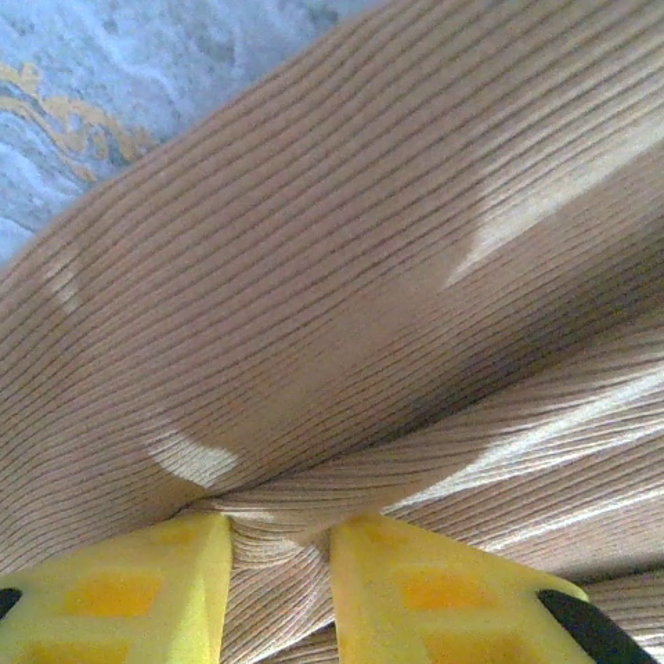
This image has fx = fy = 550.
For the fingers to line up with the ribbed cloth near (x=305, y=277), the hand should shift 0.3 cm to the right.
